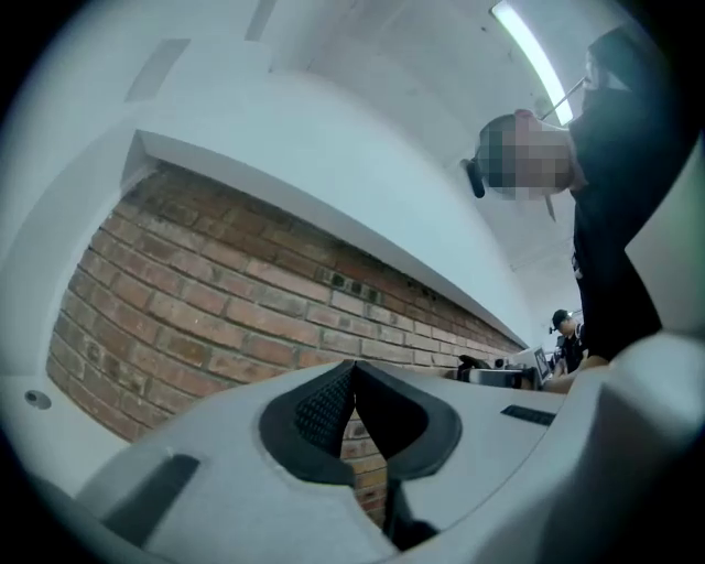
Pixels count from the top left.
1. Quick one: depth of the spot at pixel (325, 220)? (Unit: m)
Its depth is about 0.438 m.
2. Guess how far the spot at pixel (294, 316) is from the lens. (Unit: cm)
Approximately 39.9 cm.
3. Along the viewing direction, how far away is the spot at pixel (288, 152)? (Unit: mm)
Looks like 371 mm.
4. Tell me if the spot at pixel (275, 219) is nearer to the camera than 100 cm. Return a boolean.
true
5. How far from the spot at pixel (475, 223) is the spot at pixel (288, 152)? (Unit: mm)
About 1746 mm apart.
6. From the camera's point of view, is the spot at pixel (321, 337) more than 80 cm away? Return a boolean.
false
